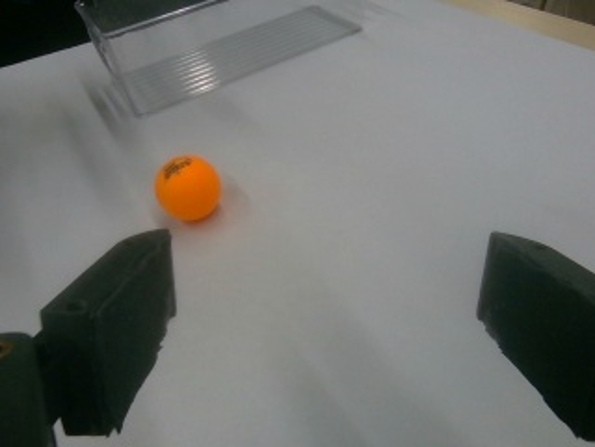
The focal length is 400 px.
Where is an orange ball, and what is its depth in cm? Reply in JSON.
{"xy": [186, 187], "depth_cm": 23.3}
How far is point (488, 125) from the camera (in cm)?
29.8
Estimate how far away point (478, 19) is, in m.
0.417
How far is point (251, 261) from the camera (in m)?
0.235
